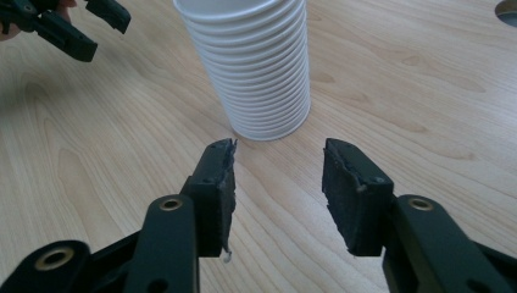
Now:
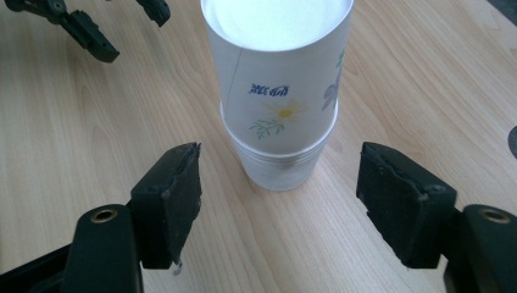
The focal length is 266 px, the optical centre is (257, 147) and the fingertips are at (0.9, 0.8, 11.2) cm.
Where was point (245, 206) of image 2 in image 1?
[247, 166]
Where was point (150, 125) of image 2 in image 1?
[121, 127]
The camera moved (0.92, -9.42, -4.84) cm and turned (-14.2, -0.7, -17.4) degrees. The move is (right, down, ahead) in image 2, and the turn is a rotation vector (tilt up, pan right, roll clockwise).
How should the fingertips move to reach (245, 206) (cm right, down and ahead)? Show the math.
Same point in image 1: (247, 166)
Lens distortion: small
With the camera's turn undone = (247, 166) rotated by (14.2, 0.7, 17.4) degrees = (255, 97)
Parallax in y = 97 − 206 = -109 px
Pixels from centre = 97 − 147 = -50 px
Depth = (focal length × move down − pixels from centre × move ahead) ÷ parallax = (266 × (-9.42) − (-50) × (-4.84)) ÷ (-109) = (-2505.72 − 242) ÷ (-109) = -2747.72 ÷ (-109) = 25.2 cm
Right of the camera = (x − centre x) × depth ÷ focal length = (245 − 257) × 25.2 ÷ 266 = -1.1 cm
Down from the camera = (y − centre y) × depth ÷ focal length = (206 − 147) × 25.2 ÷ 266 = 5.6 cm
Offset = (right, down, depth) − fingertips = (-1.1, 5.6, 25.2) − (0.9, 0.8, 11.2) = (-2.0, 4.8, 14.0) cm
Is that point where the fingertips would close? no
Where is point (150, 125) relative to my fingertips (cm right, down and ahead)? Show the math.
Same point in image 1: (121, 127)
Lens distortion: small
With the camera's turn undone = (121, 127) rotated by (14.2, 0.7, 17.4) degrees = (139, 16)
Parallax in y = 16 − 125 = -109 px
Pixels from centre = 16 − 147 = -131 px
Depth = (focal length × move down − pixels from centre × move ahead) ÷ parallax = (266 × (-9.42) − (-131) × (-4.84)) ÷ (-109) = (-2505.72 − 634.04) ÷ (-109) = -3139.76 ÷ (-109) = 28.8 cm
Right of the camera = (x − centre x) × depth ÷ focal length = (150 − 257) × 28.8 ÷ 266 = -11.6 cm
Down from the camera = (y − centre y) × depth ÷ focal length = (125 − 147) × 28.8 ÷ 266 = -2.4 cm
Offset = (right, down, depth) − fingertips = (-11.6, -2.4, 28.8) − (0.9, 0.8, 11.2) = (-12.5, -3.2, 17.6) cm
Is that point where the fingertips would close? no
